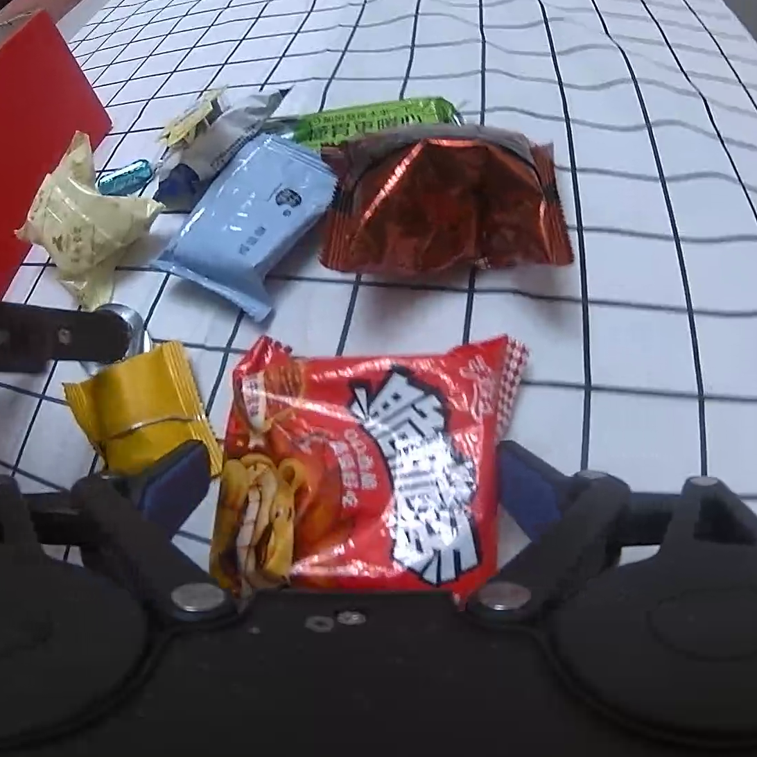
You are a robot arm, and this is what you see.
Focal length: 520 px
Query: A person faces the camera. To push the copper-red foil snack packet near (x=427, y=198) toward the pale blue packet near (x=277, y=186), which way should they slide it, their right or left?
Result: right
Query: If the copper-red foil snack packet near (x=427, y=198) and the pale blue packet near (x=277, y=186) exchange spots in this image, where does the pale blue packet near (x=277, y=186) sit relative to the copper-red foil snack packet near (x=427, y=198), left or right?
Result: right
